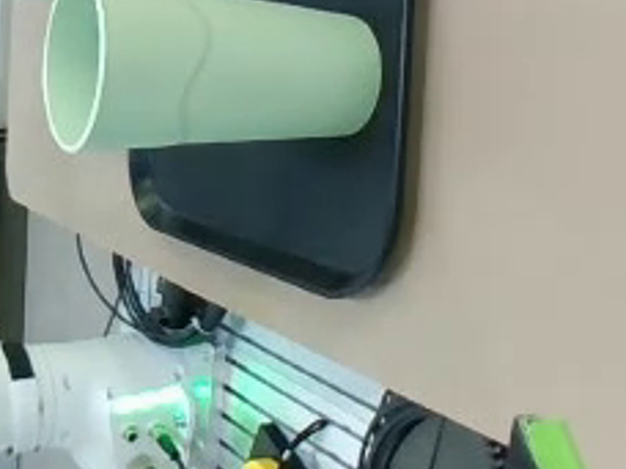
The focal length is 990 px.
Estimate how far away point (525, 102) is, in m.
0.420
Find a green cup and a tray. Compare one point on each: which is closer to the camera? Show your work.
Green cup: pixel (155, 64), depth ≈ 44.1 cm
Tray: pixel (306, 212), depth ≈ 57.4 cm
Comparison: 44.1 < 57.4
Closer: green cup
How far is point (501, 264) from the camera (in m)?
0.432
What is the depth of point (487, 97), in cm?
44.2
